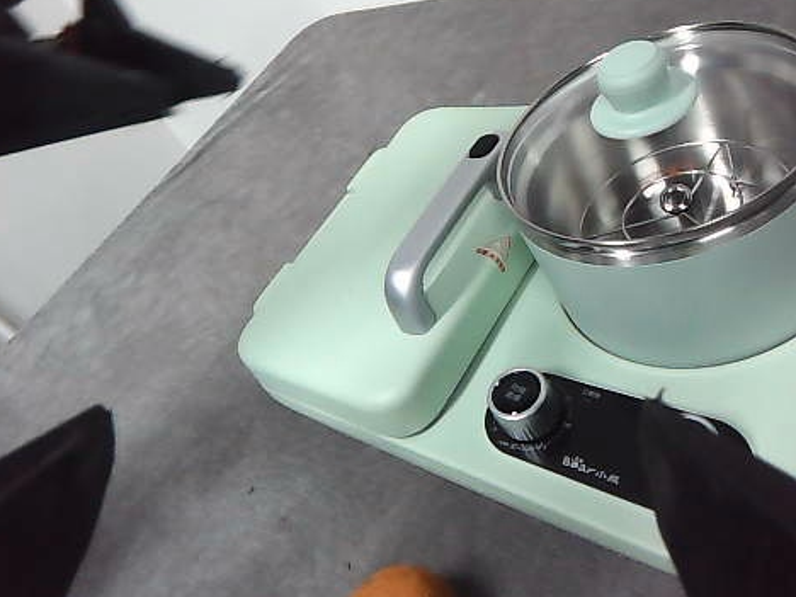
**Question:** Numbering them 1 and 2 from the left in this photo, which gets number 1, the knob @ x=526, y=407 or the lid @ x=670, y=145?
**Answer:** the knob

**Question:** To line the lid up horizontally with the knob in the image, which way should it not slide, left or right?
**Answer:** right

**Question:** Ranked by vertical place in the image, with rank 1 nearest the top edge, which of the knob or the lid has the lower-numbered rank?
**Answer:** the lid

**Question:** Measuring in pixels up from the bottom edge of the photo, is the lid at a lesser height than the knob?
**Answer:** no

